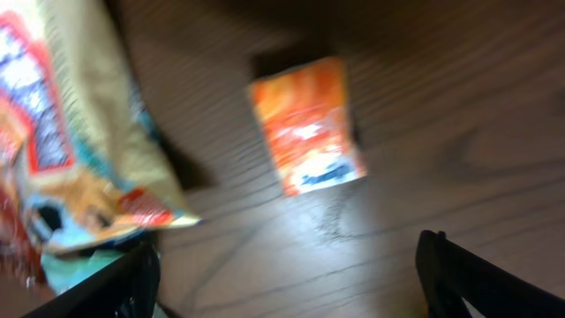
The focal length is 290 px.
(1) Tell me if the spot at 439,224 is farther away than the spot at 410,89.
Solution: Yes.
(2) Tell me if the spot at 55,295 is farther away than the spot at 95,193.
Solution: Yes.
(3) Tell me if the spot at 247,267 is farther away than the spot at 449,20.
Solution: Yes.
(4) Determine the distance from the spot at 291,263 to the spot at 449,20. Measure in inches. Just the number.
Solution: 7.7
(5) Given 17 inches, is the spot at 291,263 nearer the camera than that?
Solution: Yes.
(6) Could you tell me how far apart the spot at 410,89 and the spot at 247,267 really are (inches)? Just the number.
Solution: 6.9
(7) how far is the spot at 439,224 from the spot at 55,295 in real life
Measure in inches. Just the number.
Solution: 12.5
